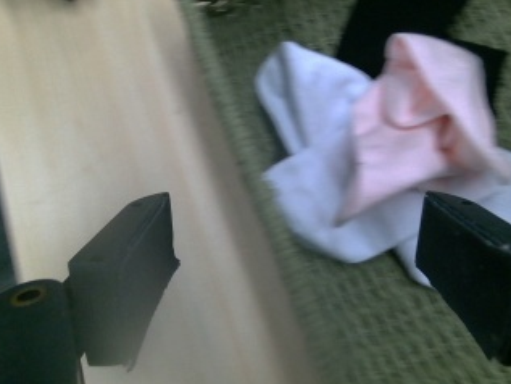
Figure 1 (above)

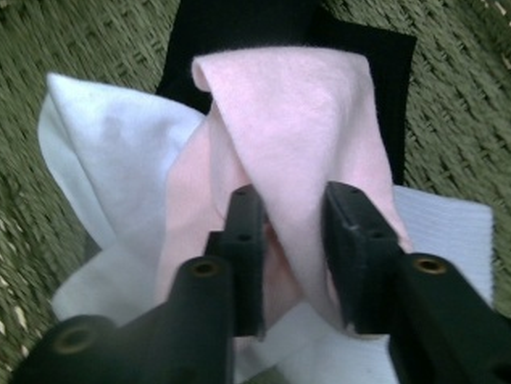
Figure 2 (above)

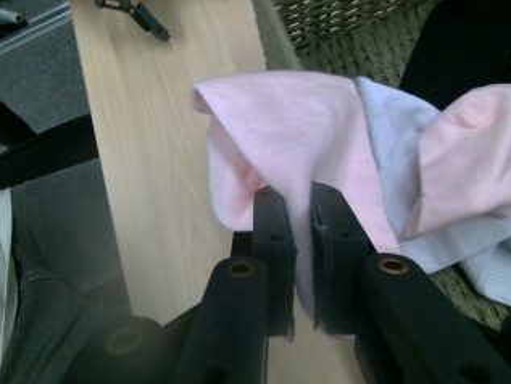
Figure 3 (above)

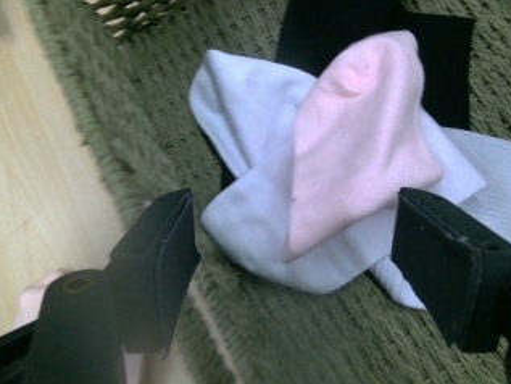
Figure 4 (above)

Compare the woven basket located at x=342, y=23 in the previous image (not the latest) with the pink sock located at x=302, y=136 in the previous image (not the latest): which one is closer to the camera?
Looks like the pink sock.
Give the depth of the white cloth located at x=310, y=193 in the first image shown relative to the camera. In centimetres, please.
Depth: 22.5cm.
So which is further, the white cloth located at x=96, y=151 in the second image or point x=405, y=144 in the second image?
Point x=405, y=144 in the second image, it's more distant.
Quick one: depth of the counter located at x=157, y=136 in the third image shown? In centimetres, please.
It's about 33.3cm away.
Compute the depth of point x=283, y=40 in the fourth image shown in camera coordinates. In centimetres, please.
23.2cm or so.
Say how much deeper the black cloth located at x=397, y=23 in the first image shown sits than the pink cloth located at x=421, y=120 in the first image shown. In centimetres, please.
About 6.2cm further away.
